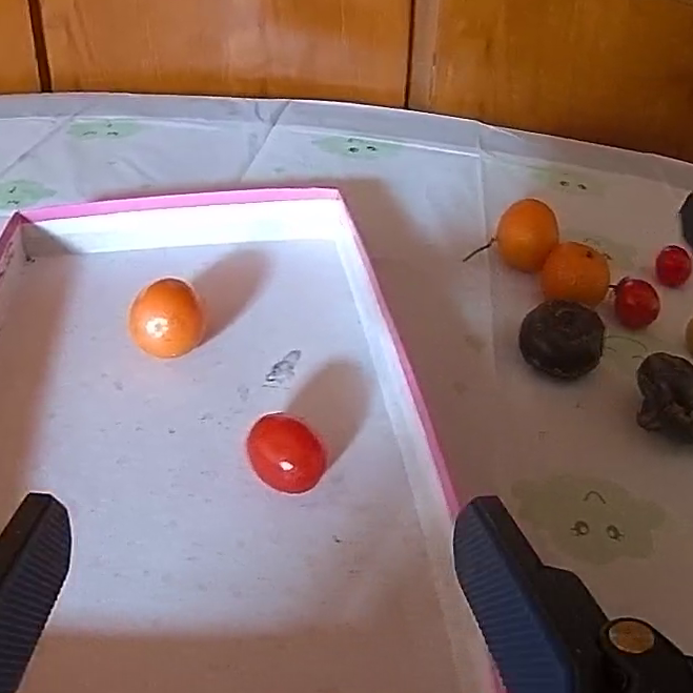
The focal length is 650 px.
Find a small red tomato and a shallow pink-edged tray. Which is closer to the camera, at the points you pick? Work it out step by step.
Small red tomato: at (285, 451), depth ≈ 22.0 cm
Shallow pink-edged tray: at (239, 646), depth ≈ 18.5 cm
Depths: 18.5 < 22.0
Answer: shallow pink-edged tray
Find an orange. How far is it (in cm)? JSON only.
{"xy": [577, 271], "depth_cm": 30.8}
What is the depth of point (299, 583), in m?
0.203
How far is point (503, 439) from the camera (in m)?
0.255
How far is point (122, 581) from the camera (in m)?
0.203
